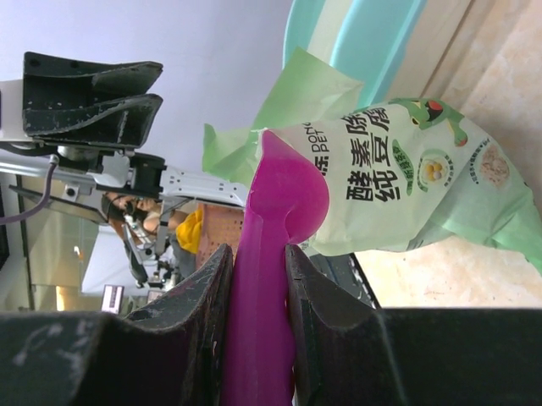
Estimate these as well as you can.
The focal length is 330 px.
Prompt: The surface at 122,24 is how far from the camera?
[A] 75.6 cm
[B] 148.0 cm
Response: A

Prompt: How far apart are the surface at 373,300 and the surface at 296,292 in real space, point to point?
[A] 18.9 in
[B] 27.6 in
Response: A

